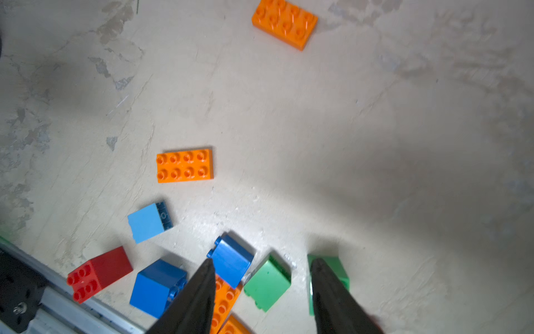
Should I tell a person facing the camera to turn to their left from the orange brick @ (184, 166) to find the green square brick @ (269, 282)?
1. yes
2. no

1

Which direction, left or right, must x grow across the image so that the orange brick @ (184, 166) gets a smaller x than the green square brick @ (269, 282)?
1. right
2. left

1

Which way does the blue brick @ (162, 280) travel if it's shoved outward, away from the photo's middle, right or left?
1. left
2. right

1

